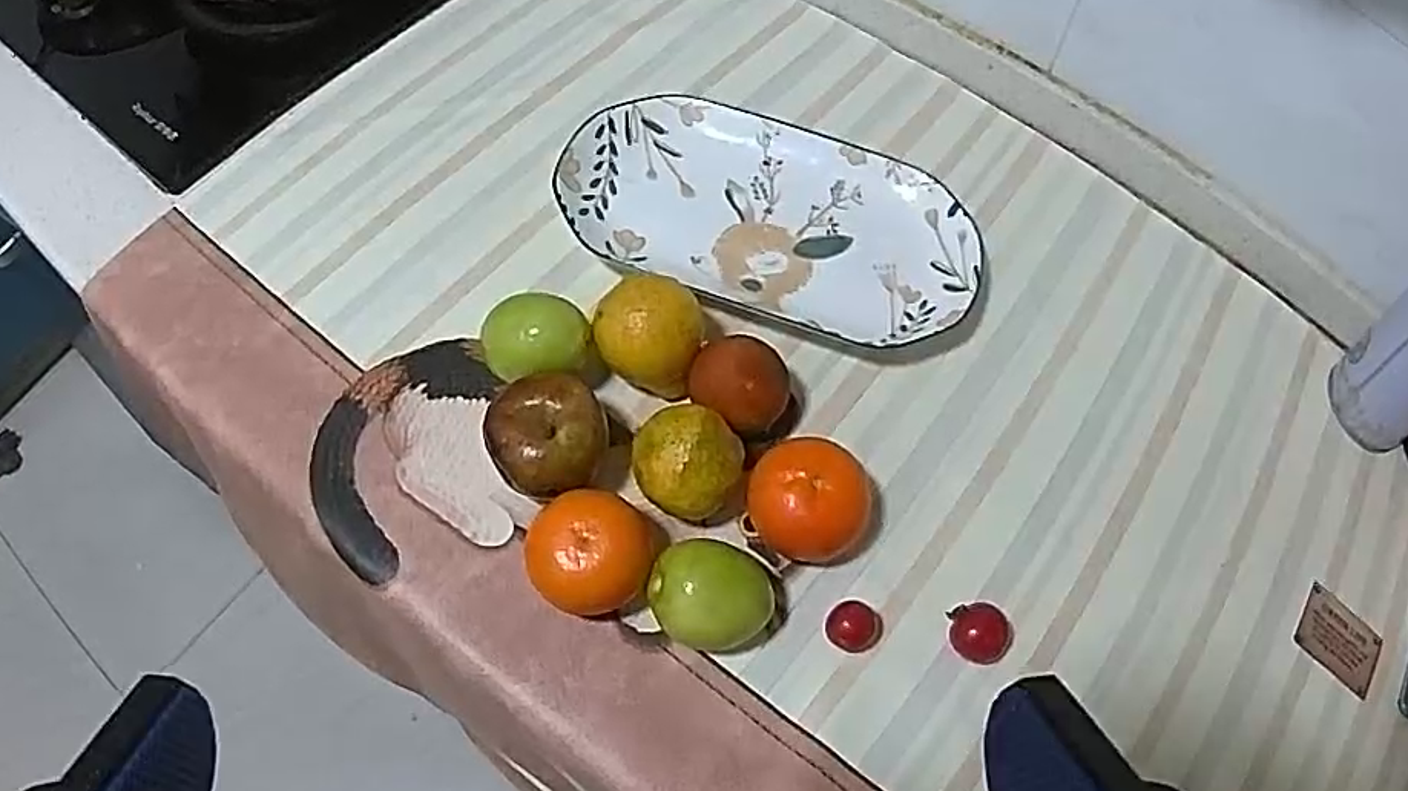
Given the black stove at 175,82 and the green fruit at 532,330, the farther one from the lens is the black stove.
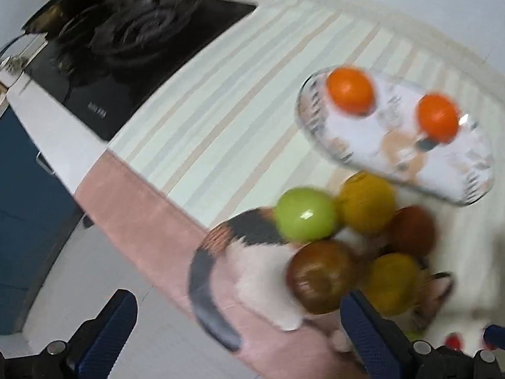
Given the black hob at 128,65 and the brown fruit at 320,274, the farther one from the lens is the black hob.
